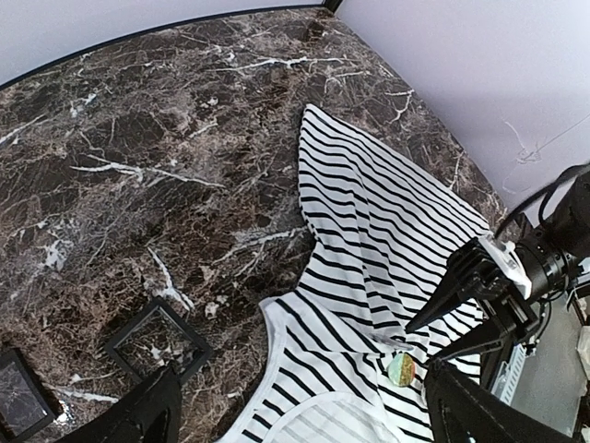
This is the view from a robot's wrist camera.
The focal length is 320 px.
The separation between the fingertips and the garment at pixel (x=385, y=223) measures 0.344 m.
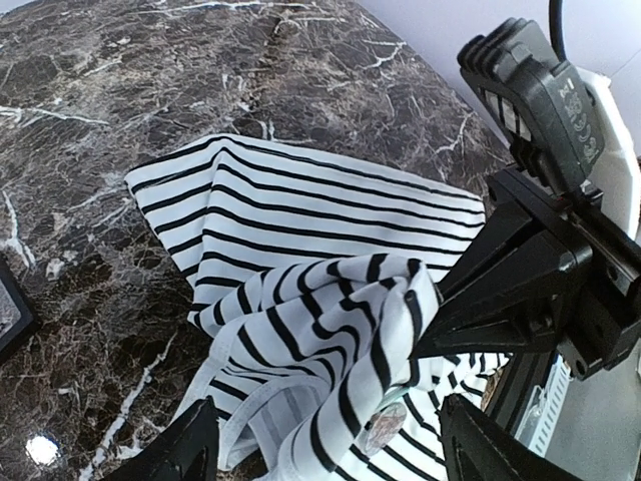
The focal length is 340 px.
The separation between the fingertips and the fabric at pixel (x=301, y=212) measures 0.209 m.
